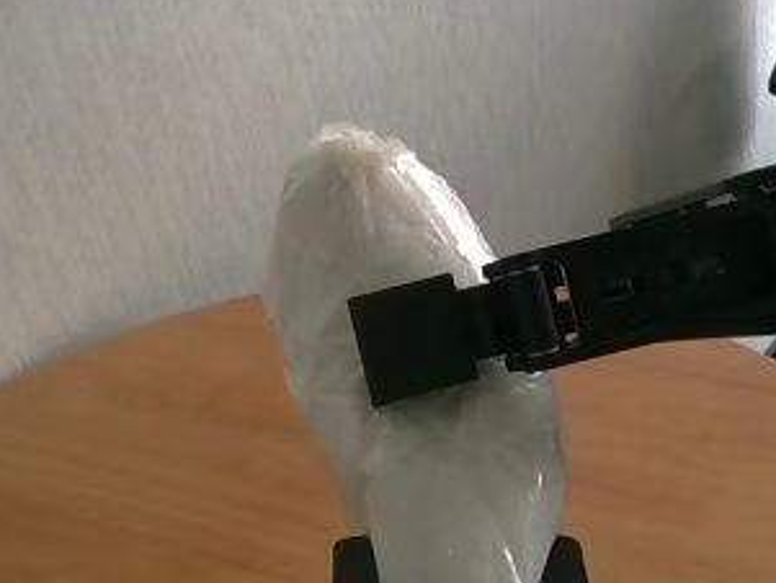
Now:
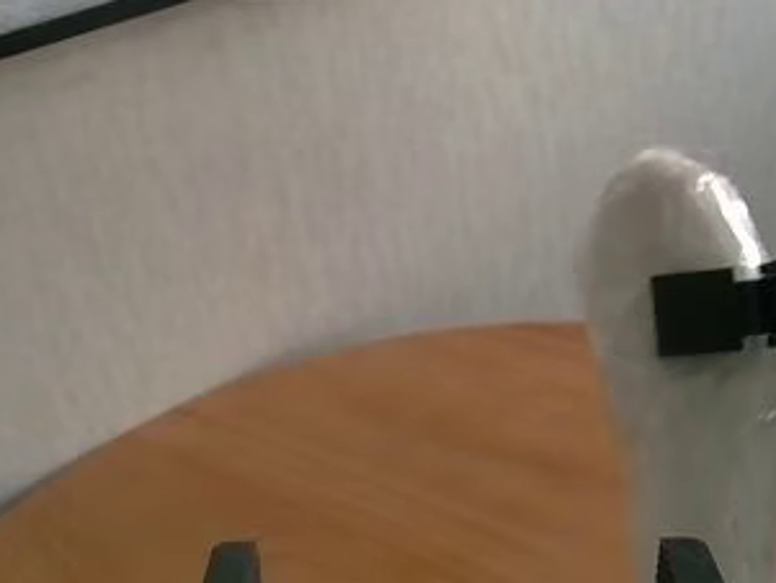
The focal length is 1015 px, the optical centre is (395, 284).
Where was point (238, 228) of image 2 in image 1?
out of view
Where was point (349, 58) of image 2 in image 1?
[74, 28]
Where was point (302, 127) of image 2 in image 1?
[32, 107]
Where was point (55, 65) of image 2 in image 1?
out of view
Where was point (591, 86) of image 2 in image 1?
[343, 35]
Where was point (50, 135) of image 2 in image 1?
out of view
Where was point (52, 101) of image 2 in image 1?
out of view
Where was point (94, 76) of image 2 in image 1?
out of view
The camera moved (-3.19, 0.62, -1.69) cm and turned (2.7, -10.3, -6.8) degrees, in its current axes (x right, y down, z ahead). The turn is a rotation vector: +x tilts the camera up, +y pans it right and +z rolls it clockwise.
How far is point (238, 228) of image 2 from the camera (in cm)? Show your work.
Match in image 1: out of view, so can't triangulate
Depth: about 62.5 cm
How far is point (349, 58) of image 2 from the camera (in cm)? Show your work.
Match in image 1: (74, 28)
Lens distortion: small
Corrected for the turn = (74, 28) rotated by (-2.7, 10.3, 6.8) degrees = (296, 63)
Parallax in x = 296 - 349 = -53 px
Pixels from centre = 296 - 395 = -99 px
Depth = (focal length * move right - pixels from centre * move ahead) / parallax = (1015 * (-3.19) - (-99) * (-1.69)) / (-53) = (-3237.85 - 167.31) / (-53) = -3405.16 / (-53) = 64.2 cm
